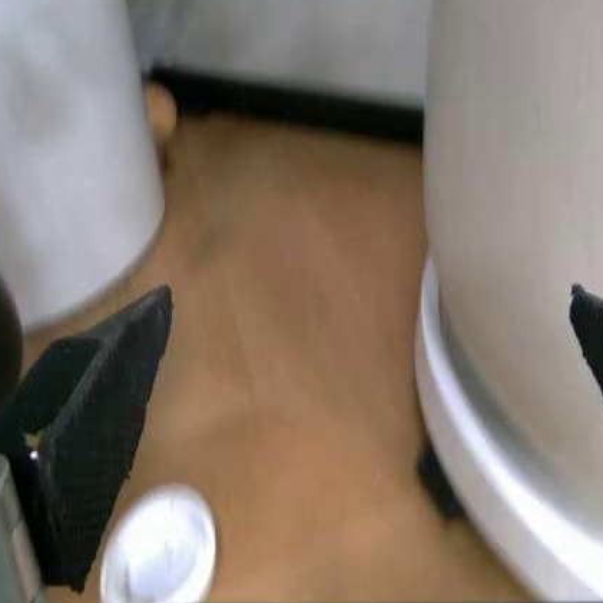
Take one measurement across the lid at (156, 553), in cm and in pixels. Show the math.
Physical span ≈ 9.4 cm
Edge pixels: (101, 570), (216, 535)
Span in the image = √((216 - 101)² + (570 - 535)²) = 120 px
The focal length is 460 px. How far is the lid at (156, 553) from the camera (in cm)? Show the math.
Depth = focal length · physical span / span in the image = 460 · 9.4 / 120 = 36.0 cm
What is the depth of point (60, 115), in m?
0.50
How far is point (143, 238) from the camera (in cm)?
64.1
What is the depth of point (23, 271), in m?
0.54
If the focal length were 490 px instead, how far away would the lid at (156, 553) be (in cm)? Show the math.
Depth = focal length · physical span / span in the image = 490 · 9.4 / 120 = 38.4 cm
